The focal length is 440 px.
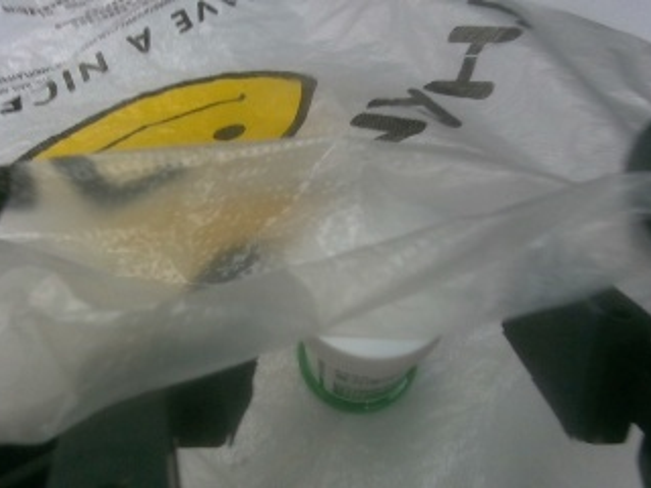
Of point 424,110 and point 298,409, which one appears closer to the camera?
point 298,409

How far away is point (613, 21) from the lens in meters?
0.265

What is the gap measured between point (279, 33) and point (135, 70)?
0.236 ft

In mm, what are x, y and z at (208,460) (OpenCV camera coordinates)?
(-33, 62, 128)

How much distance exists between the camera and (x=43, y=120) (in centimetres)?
18.9

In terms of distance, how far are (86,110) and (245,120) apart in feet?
0.225

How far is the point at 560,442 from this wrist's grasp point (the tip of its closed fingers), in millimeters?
82

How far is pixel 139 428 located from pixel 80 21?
222 mm

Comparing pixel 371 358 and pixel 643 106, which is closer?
pixel 371 358

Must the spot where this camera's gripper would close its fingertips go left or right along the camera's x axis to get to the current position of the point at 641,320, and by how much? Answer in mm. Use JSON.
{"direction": "right", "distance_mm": 39}

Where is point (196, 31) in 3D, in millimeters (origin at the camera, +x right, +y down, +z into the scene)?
(-62, -103, 216)

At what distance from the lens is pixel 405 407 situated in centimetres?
13.7

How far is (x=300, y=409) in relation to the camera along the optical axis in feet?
0.442

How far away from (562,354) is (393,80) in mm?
169

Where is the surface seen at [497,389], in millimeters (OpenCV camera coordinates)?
(56, 47, 141)

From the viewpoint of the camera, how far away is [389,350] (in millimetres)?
81

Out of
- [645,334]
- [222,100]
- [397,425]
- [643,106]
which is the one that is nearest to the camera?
[645,334]

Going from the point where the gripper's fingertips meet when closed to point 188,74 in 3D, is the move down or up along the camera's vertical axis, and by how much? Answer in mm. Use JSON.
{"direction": "up", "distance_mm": 87}

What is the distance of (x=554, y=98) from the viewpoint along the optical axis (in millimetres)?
212

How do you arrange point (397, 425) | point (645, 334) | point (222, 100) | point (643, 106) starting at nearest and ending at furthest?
point (645, 334) < point (397, 425) < point (222, 100) < point (643, 106)

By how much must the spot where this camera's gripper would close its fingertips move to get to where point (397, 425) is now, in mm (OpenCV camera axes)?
(8, 48, 21)

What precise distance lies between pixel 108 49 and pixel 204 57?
0.043 m

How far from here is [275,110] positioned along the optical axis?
7.57 inches

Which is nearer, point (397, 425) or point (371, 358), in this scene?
point (371, 358)

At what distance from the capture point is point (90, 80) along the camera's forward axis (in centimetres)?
20.2

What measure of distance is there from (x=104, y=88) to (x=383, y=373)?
0.599 ft

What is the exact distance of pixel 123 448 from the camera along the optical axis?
6.4 centimetres
